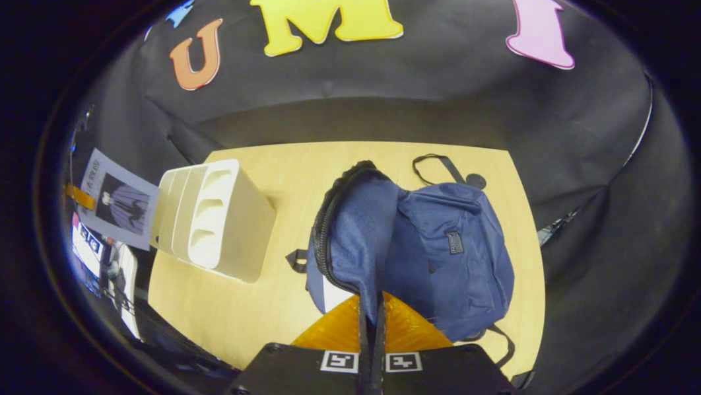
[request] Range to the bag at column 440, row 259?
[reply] Around 35.7 cm.
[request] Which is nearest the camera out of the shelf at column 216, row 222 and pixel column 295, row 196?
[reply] The shelf at column 216, row 222.
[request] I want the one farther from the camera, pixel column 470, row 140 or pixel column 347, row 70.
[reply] Pixel column 470, row 140.
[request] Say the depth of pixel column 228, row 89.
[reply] Around 52.3 cm.
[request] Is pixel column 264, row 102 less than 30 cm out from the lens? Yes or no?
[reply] No.
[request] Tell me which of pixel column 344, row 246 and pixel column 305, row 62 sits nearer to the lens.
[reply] Pixel column 344, row 246.
